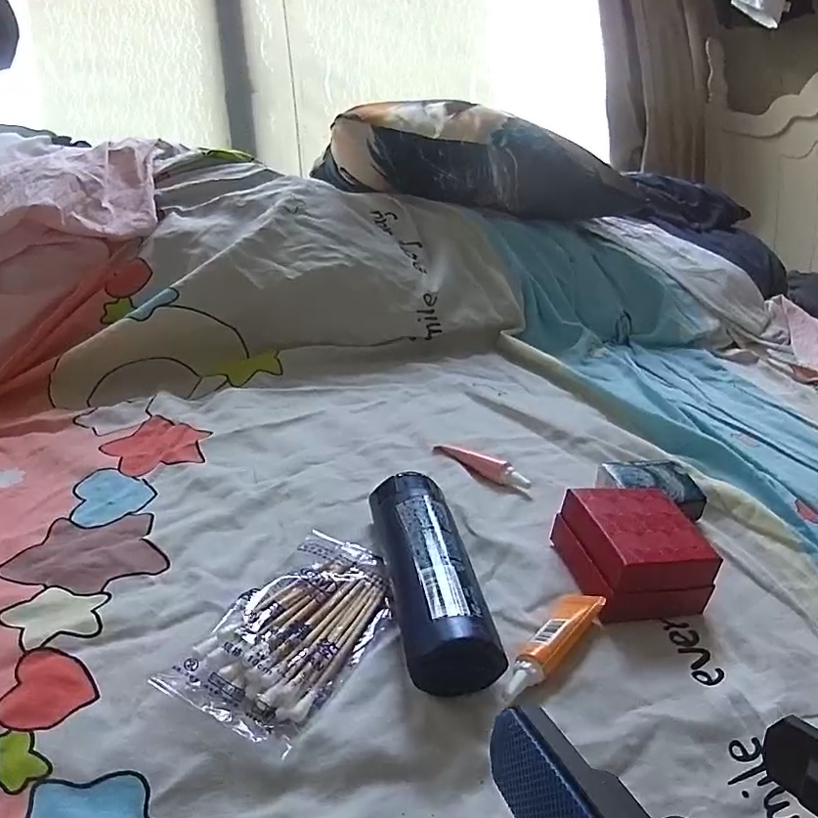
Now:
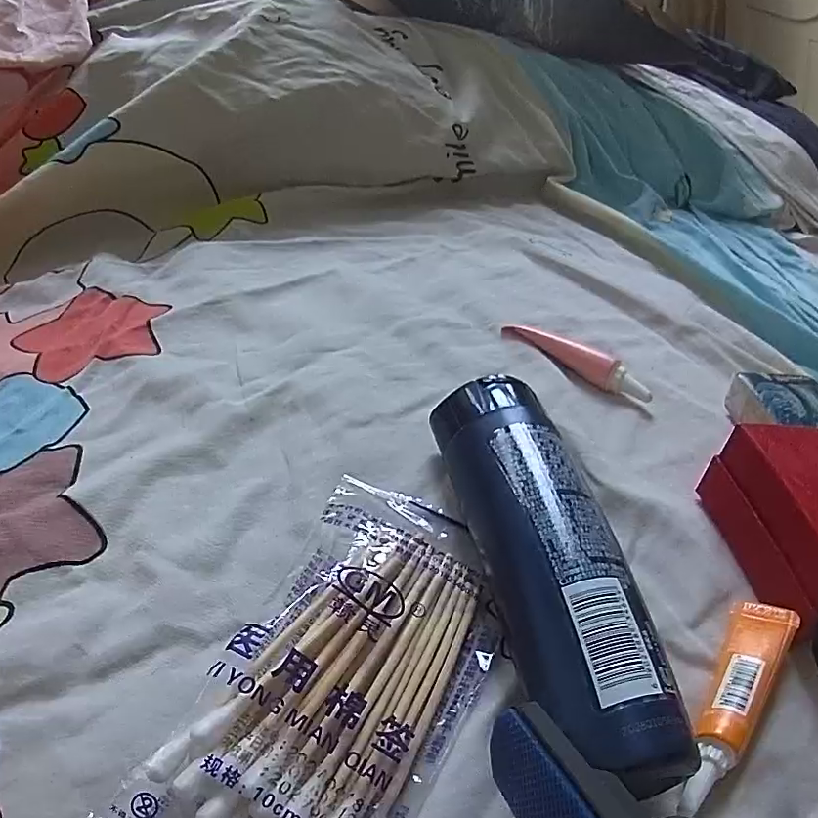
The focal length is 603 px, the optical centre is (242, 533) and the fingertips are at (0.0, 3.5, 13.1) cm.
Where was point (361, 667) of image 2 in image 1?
[312, 615]
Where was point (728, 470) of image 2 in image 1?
[563, 519]
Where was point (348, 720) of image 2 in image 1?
[304, 638]
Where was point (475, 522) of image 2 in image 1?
[387, 556]
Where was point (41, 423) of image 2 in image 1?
[125, 499]
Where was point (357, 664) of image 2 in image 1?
[310, 614]
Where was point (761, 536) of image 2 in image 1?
[582, 555]
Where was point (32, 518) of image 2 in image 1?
[123, 549]
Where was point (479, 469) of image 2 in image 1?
[390, 524]
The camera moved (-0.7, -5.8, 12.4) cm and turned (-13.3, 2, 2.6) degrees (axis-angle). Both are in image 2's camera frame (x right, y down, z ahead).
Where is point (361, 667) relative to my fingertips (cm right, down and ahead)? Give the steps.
In image 1: (312, 615)
Lens distortion: small
Corrected for the turn = (312, 615) rotated by (13.3, -2, -2.6) degrees = (291, 472)
Shift in y = 472 − 667 = -195 px
Pixels from centre = 472 − 533 = -61 px
Depth = (focal length × move down − pixels from centre × move ahead) / shift = (603 × (-5.8) − (-61) × 12.4) / (-195) = (-3497.4 − (-756.4)) / (-195) = -2741 / (-195) = 14.1 cm
Right of the camera = (x − centre x) × depth / focal length = (361 − 242) × 14.1 / 603 = 2.8 cm
Down from the camera = (y − centre y) × depth / focal length = (667 − 533) × 14.1 / 603 = 3.1 cm
From the fingertips = (right, down, depth) − fingertips = (2.8, 3.1, 14.1) − (0.0, 3.5, 13.1) = (2.8, -0.4, 1.0) cm
Between the fingers? maybe
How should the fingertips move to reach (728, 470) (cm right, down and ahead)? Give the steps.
In image 1: (563, 519)
Lens distortion: too large to triangulate
Depth by eye ≈ 15.3 cm
Right of the camera ≈ 16.3 cm
Down from the camera ≈ -2.1 cm
From the fingertips = (right, down, depth) − fingertips = (16.3, -2.1, 15.3) − (0.0, 3.5, 13.1) = (16.3, -5.6, 2.2) cm
Between the fingers? no
